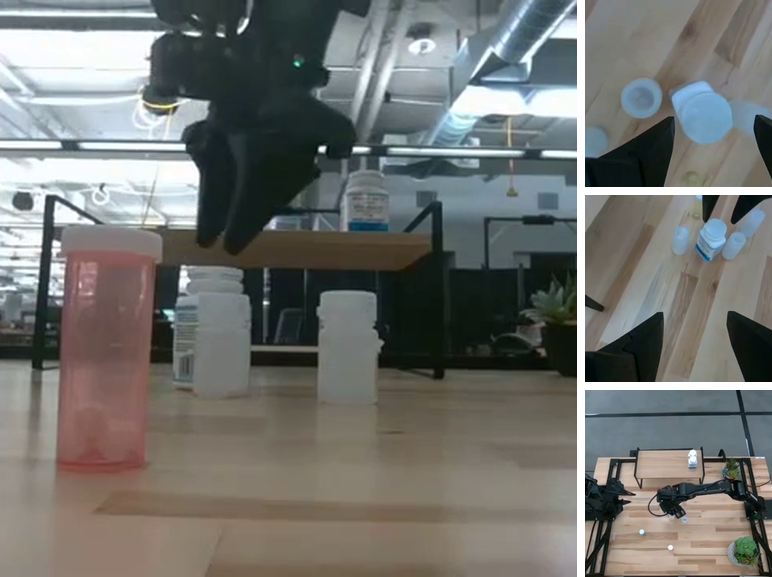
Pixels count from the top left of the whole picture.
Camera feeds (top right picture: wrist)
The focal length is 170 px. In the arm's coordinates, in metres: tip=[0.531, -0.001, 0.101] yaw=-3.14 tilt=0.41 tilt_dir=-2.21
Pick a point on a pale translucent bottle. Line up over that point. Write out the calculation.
Pale translucent bottle: at (641, 97)
Going straight down, the gripper lands at: (706, 118)
Error right in the picture ≈ -0.048 m
Error up in the picture ≈ 0.015 m
Picture right, in the arm's axes = (cos(yaw), sin(yaw)) = (cos(-3.14), sin(-3.14)) = (-1.000, -0.002)
Picture up, in the arm's axes = (-sin(yaw), cos(yaw)) = (0.002, -1.000)
Move = error right × picture right + error up × picture up = -0.048 × (-1.000, -0.002) + 0.015 × (0.002, -1.000) = (0.048, -0.015) m
Goal = tip + move = (0.531, -0.001) + (0.048, -0.015) = (0.579, -0.016) m
Length of the move = √(0.048² + (-0.015)²) = 0.050 m
Already lined up (within 0.02 m)? 0.050 ≥ 0.02, so no
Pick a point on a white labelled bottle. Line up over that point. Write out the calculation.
White labelled bottle: at (702, 117)
Going straight down, the gripper lands at: (706, 118)
Error right in the picture ≈ -0.003 m
Error up in the picture ≈ 0.001 m
Picture right, in the arm's axes = (cos(yaw), sin(yaw)) = (cos(-3.14), sin(-3.14)) = (-1.000, -0.002)
Picture up, in the arm's axes = (-sin(yaw), cos(yaw)) = (0.002, -1.000)
Move = error right × picture right + error up × picture up = -0.003 × (-1.000, -0.002) + 0.001 × (0.002, -1.000) = (0.003, -0.001) m
Goal = tip + move = (0.531, -0.001) + (0.003, -0.001) = (0.534, -0.002) m
Length of the move = √(0.003² + (-0.001)²) = 0.003 m
Already lined up (within 0.02 m)? 0.003 < 0.02, so yes
